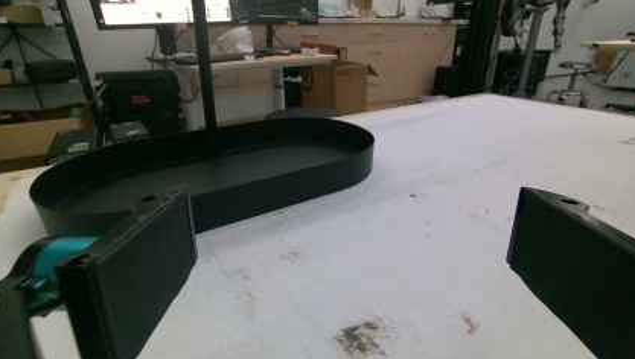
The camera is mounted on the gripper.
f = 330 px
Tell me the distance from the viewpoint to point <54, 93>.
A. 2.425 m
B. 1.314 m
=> A
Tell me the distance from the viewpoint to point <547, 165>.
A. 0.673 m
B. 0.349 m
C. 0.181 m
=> B
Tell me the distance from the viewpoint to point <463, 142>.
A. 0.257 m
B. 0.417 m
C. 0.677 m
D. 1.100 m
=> B
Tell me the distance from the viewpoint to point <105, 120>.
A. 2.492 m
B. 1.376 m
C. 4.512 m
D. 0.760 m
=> A
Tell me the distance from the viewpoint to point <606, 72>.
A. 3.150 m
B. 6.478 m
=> A
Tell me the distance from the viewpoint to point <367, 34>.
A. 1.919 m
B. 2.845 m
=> B
